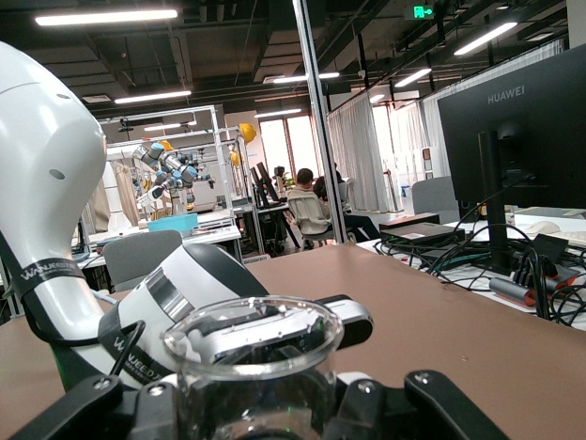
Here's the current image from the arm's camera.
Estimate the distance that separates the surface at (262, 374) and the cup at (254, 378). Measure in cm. 0.4
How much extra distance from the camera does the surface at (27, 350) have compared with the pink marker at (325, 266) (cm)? Not found.
